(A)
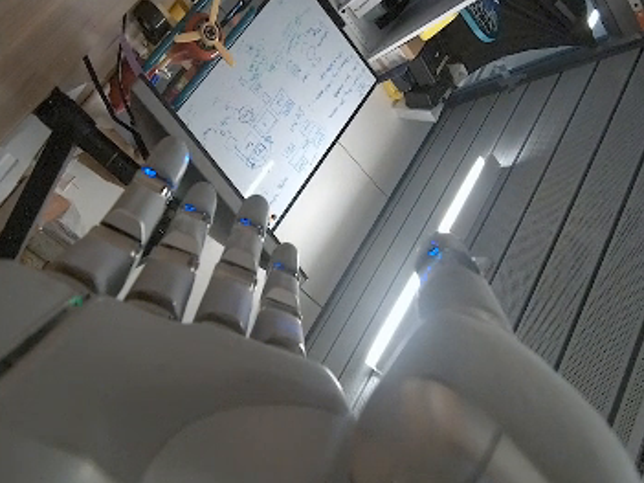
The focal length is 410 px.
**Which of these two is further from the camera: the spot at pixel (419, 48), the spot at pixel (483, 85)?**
spot at pixel (483, 85)

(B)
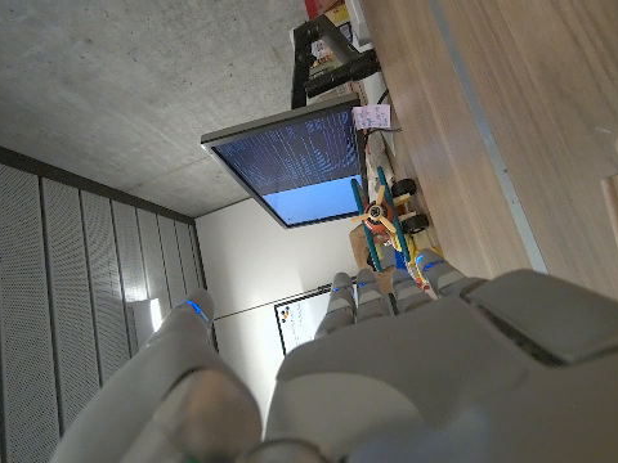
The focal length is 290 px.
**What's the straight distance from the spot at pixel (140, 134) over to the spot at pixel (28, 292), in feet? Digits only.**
2.9

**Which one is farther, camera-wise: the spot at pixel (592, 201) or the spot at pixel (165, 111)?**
spot at pixel (165, 111)

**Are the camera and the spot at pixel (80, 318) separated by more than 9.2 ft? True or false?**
False

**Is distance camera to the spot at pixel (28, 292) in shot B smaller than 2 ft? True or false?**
False

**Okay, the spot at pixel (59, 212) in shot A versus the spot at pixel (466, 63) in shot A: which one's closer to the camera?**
spot at pixel (59, 212) in shot A

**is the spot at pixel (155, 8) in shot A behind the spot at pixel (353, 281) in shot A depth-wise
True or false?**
False

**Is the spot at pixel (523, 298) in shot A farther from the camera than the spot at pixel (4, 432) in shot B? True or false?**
True

